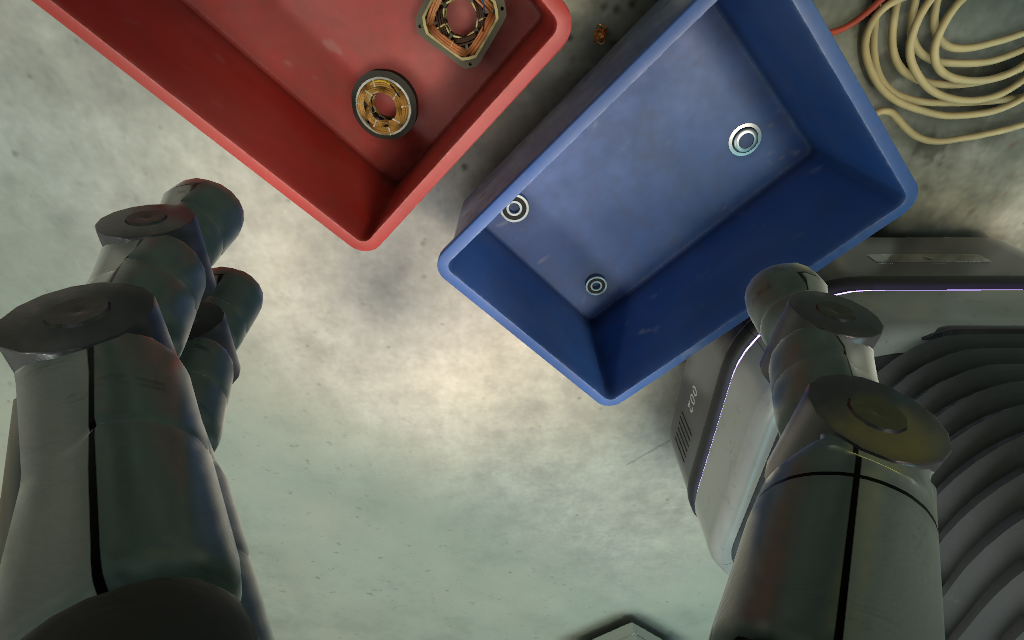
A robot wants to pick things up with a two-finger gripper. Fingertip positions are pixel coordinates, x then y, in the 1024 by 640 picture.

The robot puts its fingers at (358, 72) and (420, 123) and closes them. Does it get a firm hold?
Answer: Yes

